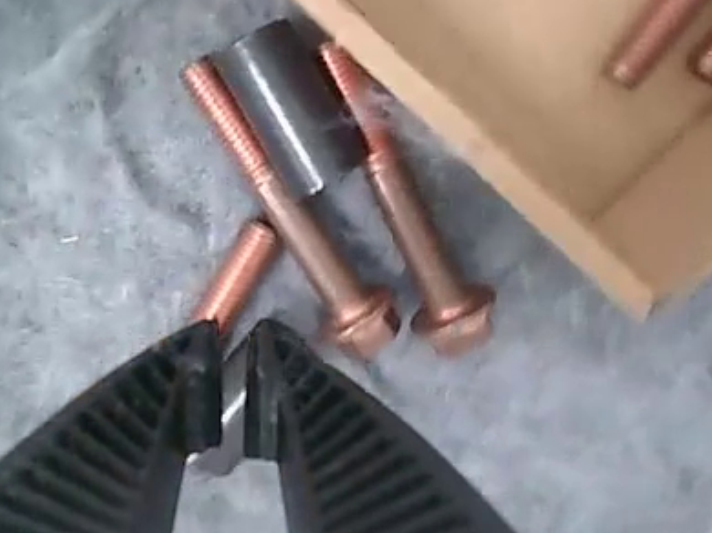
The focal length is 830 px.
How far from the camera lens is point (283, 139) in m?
0.172

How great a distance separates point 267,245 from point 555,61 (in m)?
0.078

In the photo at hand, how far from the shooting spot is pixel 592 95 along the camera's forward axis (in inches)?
7.67

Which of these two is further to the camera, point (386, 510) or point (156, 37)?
point (156, 37)

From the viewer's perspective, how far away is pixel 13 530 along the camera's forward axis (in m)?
0.085

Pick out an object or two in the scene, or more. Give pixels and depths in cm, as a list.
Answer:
- loose dark grey sleeve (282, 106): 17.0 cm

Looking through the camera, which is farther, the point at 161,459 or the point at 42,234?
the point at 42,234

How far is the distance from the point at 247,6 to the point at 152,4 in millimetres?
21

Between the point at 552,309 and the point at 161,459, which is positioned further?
the point at 552,309

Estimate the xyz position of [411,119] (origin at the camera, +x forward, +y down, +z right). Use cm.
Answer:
(19.0, -3.4, 1.3)

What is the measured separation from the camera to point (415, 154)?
192 mm

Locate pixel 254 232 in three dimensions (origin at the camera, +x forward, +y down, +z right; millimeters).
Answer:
(185, -8, -23)

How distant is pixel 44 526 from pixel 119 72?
121 millimetres

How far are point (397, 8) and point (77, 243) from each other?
0.092m

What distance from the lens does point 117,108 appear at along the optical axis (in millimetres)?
184

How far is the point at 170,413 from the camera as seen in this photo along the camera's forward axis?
10.8 centimetres

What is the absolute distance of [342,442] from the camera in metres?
0.107

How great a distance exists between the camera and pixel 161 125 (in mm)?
185
